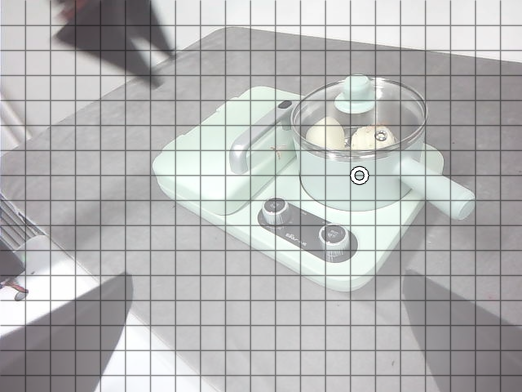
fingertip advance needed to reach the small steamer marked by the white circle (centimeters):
28
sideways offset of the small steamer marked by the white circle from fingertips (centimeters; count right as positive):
10
